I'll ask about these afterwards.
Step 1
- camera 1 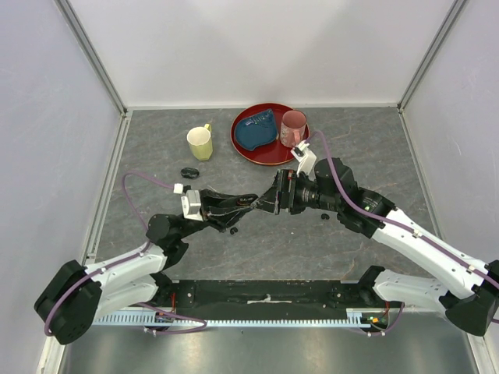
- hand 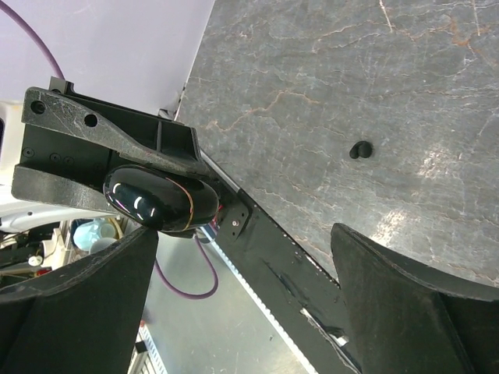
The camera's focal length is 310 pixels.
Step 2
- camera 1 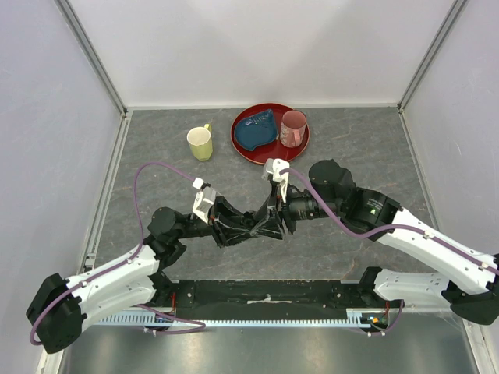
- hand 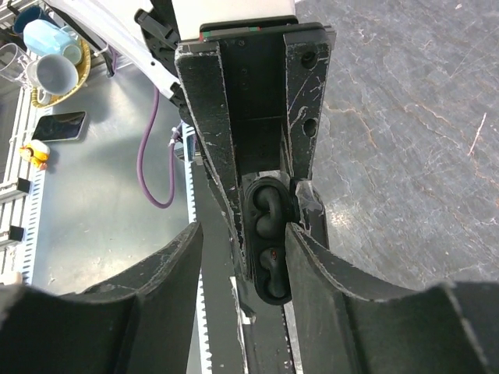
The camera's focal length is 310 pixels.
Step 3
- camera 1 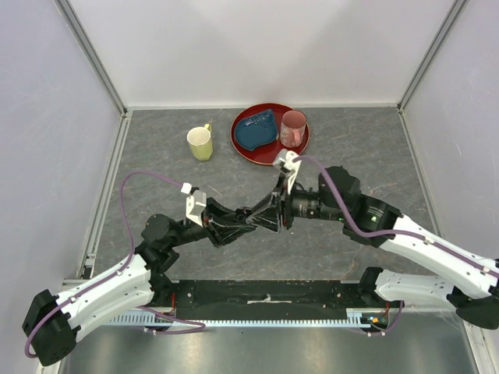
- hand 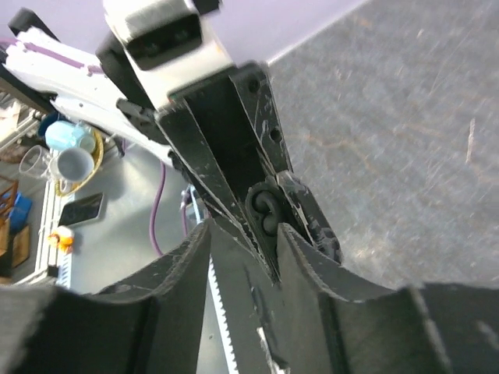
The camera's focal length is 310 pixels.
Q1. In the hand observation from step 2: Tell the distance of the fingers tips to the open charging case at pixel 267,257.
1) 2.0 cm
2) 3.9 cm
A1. 1)

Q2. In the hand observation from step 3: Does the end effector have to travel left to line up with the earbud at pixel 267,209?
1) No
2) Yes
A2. 1)

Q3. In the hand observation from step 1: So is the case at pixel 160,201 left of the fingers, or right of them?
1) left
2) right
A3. 1)

